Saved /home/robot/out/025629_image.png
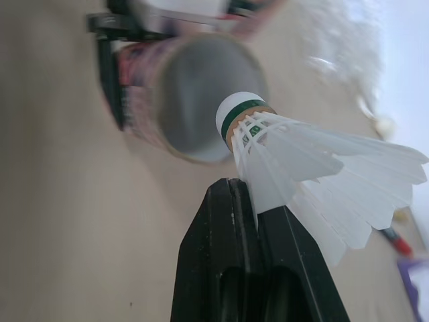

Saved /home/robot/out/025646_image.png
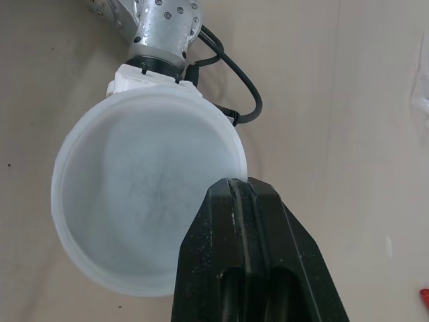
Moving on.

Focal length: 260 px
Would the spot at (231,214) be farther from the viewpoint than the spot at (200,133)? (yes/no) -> no
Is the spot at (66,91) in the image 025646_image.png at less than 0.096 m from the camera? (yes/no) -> no
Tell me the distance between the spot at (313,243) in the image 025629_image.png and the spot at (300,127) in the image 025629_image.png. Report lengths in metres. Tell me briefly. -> Somewhere around 0.042 m.
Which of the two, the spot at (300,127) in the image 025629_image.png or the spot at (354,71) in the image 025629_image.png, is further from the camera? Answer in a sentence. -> That would be the spot at (354,71) in the image 025629_image.png.
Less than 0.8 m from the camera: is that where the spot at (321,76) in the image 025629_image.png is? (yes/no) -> yes
